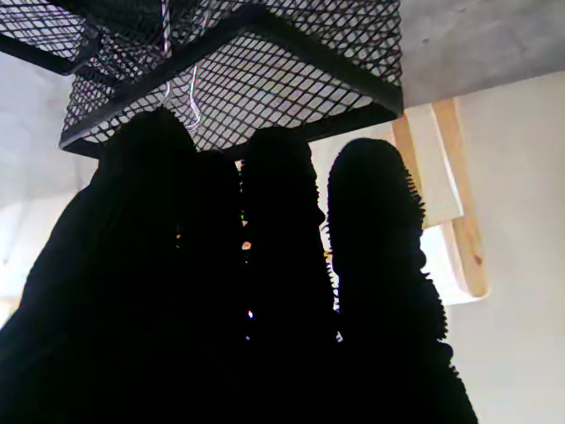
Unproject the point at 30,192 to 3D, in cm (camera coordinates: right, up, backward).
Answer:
(-39.6, 3.1, -65.2)

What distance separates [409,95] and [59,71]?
23.1 centimetres

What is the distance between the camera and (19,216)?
28.51 inches

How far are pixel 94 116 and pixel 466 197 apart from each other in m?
0.230

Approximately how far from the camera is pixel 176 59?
0.303 ft

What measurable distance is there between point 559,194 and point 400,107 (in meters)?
0.187

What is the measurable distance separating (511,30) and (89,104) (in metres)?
0.213

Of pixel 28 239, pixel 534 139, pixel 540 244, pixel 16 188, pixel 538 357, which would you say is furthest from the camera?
pixel 28 239

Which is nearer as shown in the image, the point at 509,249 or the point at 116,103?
the point at 116,103

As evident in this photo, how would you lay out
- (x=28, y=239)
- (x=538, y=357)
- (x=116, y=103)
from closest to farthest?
1. (x=116, y=103)
2. (x=538, y=357)
3. (x=28, y=239)

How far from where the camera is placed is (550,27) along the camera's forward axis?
23.8 cm

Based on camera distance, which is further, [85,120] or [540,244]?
[540,244]

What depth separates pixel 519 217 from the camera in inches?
10.44

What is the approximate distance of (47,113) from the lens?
35.6cm

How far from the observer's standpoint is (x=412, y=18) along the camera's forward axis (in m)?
0.231

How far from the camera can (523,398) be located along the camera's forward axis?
9.01 inches

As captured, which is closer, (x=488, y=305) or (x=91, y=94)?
(x=91, y=94)

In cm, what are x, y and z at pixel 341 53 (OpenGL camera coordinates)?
(1.2, 3.4, -9.8)

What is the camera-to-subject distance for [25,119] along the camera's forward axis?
1.212ft

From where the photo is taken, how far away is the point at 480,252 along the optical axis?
269mm

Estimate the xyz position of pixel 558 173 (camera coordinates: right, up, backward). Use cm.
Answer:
(14.5, 2.2, -26.4)

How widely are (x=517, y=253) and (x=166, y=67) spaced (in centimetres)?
22.5

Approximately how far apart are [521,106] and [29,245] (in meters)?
0.677
